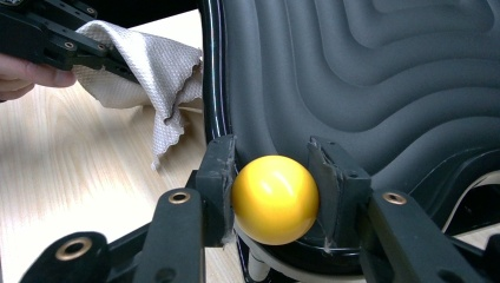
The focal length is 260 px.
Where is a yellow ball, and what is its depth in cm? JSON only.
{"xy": [275, 196], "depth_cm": 8.6}
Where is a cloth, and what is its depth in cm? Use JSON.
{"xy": [164, 61], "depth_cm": 20.6}
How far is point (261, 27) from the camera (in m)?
0.176
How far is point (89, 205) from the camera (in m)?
0.231
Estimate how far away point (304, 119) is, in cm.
17.0
